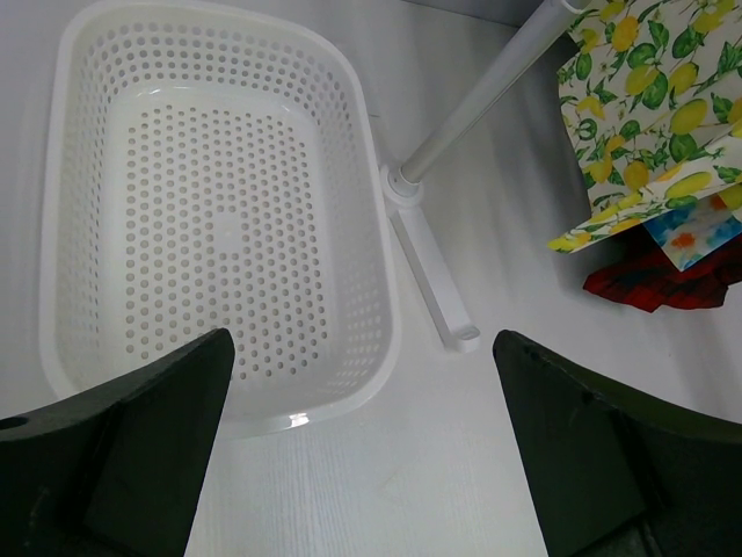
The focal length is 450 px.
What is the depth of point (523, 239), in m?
0.545
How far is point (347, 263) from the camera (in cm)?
41.4
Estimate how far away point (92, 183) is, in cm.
34.8
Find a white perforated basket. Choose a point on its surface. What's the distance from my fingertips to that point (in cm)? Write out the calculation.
Where the fingertips would meet: at (366, 341), depth: about 14.9 cm
White perforated basket: at (212, 196), depth: about 41.1 cm
Ahead = object depth - fingertip depth = 41.1 - 14.9 = 26.2 cm
Right of the fingertips: about -14.4 cm
Down from the fingertips: about -9.8 cm
Distance = sqrt(ahead^2 + right^2 + down^2) = sqrt(26.2^2 + (-14.4)^2 + (-9.8)^2) = 31.5 cm
